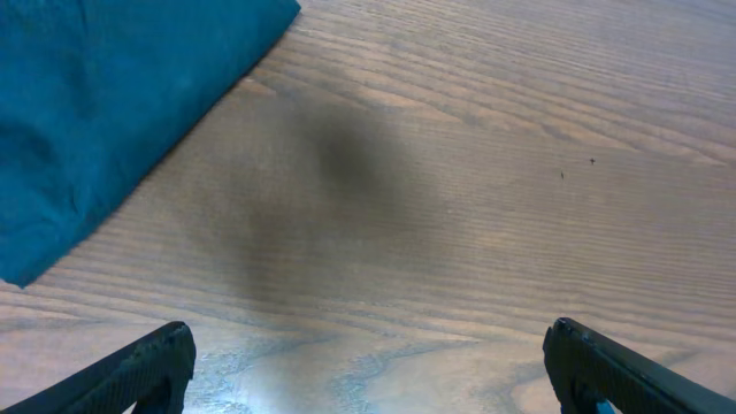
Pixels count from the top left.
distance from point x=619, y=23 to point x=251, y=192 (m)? 0.425m
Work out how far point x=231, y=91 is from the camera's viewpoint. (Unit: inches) 11.6in
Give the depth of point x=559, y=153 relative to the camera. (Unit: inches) 13.3in
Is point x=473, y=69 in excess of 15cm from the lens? Yep
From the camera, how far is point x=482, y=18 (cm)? 36.6cm
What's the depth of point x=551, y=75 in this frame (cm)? 36.2cm
